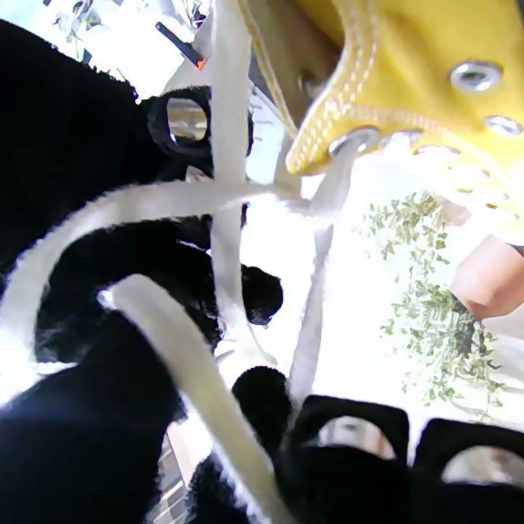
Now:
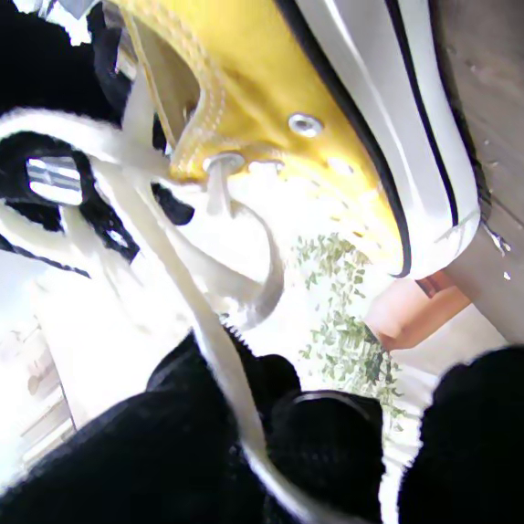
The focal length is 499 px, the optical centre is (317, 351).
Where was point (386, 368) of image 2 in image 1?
[479, 339]
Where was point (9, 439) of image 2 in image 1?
hidden
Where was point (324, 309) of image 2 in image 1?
[405, 280]
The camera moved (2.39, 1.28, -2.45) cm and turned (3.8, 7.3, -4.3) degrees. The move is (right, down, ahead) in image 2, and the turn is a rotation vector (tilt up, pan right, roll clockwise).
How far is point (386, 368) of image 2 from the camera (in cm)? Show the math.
Same point in image 1: (479, 339)
Lens distortion: small
With the camera's turn undone = (479, 339) rotated by (-3.8, -7.3, 4.3) degrees = (411, 381)
Disparity in x = 411 - 386 = 25 px
Pixels from centre = 411 - 317 = 94 px
Depth = (focal length * move right - pixels from centre * move ahead) / disparity = (499 * 2.39 - 94 * (-2.45)) / 25 = (1192.61 - (-230.3)) / 25 = 1422.91 / 25 = 56.9 cm
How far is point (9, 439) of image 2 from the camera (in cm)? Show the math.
Same point in image 1: hidden, so can't triangulate
Estimated depth ~ 78.5 cm
